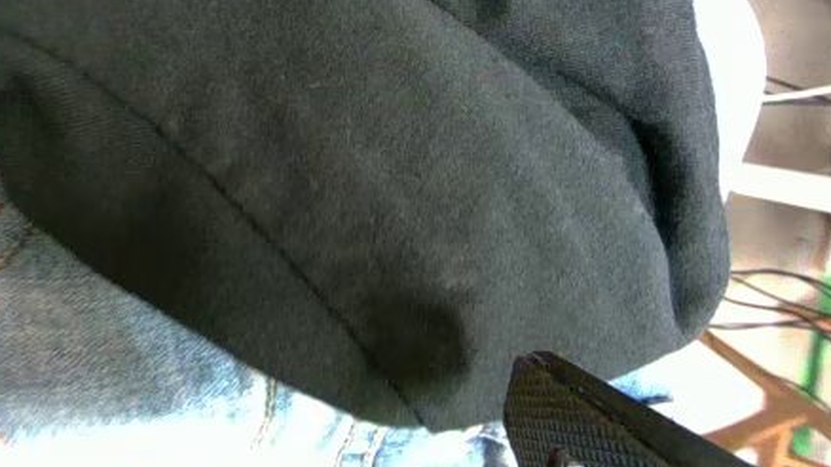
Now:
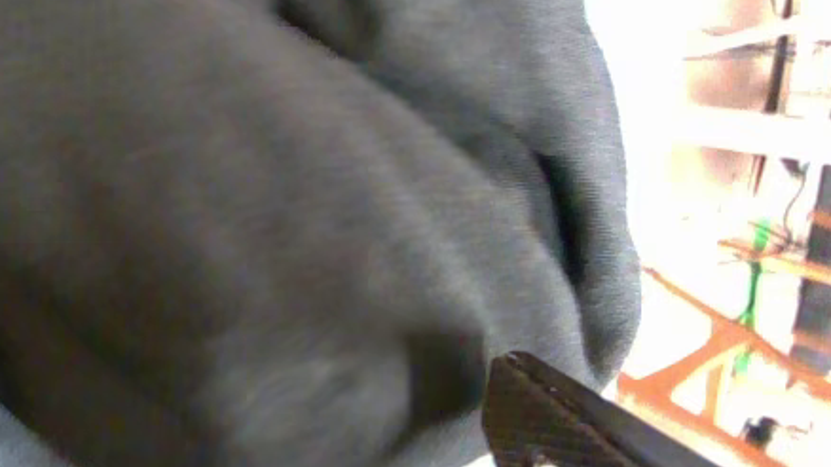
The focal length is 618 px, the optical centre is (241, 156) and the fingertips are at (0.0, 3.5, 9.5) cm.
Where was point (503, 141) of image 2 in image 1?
[609, 111]
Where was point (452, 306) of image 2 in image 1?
[559, 246]
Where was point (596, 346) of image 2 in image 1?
[683, 304]
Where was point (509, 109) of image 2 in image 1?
[617, 80]
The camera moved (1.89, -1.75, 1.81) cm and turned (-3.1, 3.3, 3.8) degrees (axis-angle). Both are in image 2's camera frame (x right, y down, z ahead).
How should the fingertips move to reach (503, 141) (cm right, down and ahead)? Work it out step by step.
In image 1: (609, 111)
Lens distortion: small
Corrected for the turn = (609, 111) rotated by (3.1, -3.3, -3.8) degrees = (560, 57)
Shift in y = 57 - 141 = -84 px
Pixels from centre = 57 - 156 = -99 px
Depth = (focal length · move down - pixels from centre · move ahead) / shift = (618 · (-1.75) - (-99) · 1.81) / (-84) = (-1081.5 - (-179.19)) / (-84) = -902.31 / (-84) = 10.7 cm
Right of the camera = (x - centre x) · depth / focal length = (503 - 241) · 10.7 / 618 = 4.5 cm
Down from the camera = (y - centre y) · depth / focal length = (141 - 156) · 10.7 / 618 = -0.3 cm
From the fingertips = (right, down, depth) - fingertips = (4.5, -0.3, 10.7) - (0.0, 3.5, 9.5) = (4.5, -3.8, 1.2) cm
Would the fingertips close on that exact spot? no
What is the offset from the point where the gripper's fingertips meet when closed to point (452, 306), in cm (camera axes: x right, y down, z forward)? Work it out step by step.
In image 1: (559, 246)
Lens distortion: small
Corrected for the turn = (559, 246) rotated by (3.1, -3.3, -3.8) degrees = (518, 191)
Shift in y = 191 - 306 = -115 px
Pixels from centre = 191 - 156 = 35 px
Depth = (focal length · move down - pixels from centre · move ahead) / shift = (618 · (-1.75) - 35 · 1.81) / (-115) = (-1081.5 - 63.35) / (-115) = -1144.85 / (-115) = 10.0 cm
Right of the camera = (x - centre x) · depth / focal length = (452 - 241) · 10.0 / 618 = 3.4 cm
Down from the camera = (y - centre y) · depth / focal length = (306 - 156) · 10.0 / 618 = 2.4 cm
From the fingertips = (right, down, depth) - fingertips = (3.4, 2.4, 10.0) - (0.0, 3.5, 9.5) = (3.4, -1.1, 0.5) cm
Would the fingertips close on that exact spot? maybe
